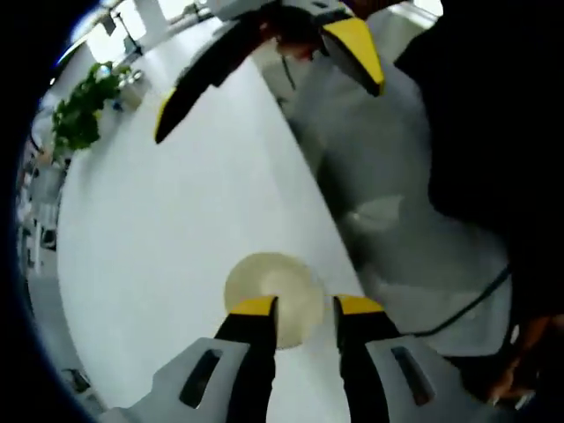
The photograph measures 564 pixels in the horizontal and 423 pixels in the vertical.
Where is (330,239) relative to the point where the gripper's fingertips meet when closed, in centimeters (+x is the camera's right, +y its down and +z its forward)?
(3.9, -2.1, 12.0)

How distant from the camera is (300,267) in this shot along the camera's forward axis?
0.139 meters

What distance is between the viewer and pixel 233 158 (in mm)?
281

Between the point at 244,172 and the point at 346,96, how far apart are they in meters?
0.185

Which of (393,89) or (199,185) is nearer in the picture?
(393,89)

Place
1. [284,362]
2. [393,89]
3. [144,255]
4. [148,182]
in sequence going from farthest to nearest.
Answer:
[148,182], [144,255], [284,362], [393,89]

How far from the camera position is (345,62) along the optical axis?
6.5 centimetres

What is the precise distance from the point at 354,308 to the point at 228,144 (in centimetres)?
30.5

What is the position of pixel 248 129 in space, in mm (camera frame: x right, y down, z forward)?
(-96, -155, 296)

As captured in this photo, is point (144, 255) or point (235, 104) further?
point (235, 104)

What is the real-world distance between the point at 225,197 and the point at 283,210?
91 millimetres

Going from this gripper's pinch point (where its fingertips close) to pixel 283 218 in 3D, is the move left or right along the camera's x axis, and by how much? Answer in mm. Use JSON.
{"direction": "left", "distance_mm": 23}

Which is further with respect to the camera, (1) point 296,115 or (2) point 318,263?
(1) point 296,115

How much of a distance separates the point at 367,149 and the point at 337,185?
6.9cm

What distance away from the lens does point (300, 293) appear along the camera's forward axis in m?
0.132

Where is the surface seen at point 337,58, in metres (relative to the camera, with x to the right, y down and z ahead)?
(0.019, -0.083, 0.071)

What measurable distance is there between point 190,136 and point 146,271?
10.59 inches

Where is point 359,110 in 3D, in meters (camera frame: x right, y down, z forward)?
(0.073, -0.135, 0.204)

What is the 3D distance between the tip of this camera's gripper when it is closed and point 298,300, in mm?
13

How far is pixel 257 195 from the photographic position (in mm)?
263

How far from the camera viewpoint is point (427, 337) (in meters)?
0.146

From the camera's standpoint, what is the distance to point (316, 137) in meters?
0.272

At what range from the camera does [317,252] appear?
0.788 ft

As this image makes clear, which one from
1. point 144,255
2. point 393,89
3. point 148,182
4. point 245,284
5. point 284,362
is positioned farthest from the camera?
point 148,182

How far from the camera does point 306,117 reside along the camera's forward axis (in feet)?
0.895

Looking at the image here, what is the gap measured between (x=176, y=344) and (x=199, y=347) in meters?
0.268

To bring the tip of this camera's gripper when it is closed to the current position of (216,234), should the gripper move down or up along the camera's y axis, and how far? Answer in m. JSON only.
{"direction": "up", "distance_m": 0.025}
